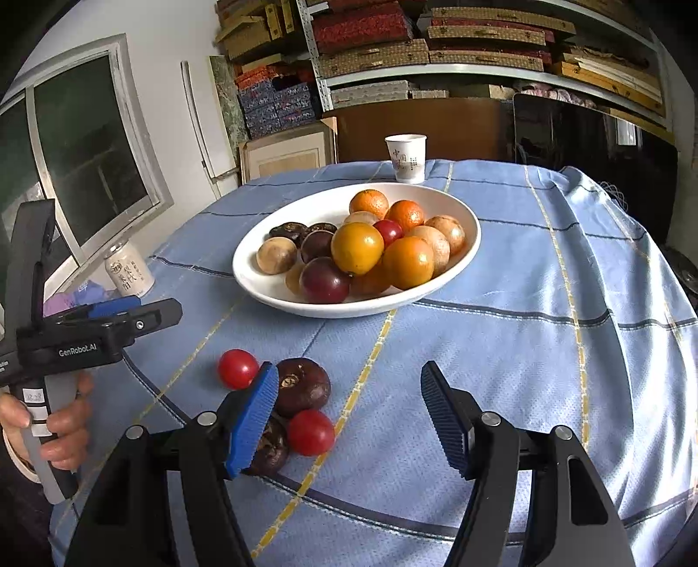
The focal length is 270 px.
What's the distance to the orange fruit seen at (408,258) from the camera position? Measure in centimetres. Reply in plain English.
I'd say 18 centimetres.
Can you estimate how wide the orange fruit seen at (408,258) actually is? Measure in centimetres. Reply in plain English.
4 centimetres wide.
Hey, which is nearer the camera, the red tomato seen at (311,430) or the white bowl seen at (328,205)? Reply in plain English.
That's the red tomato.
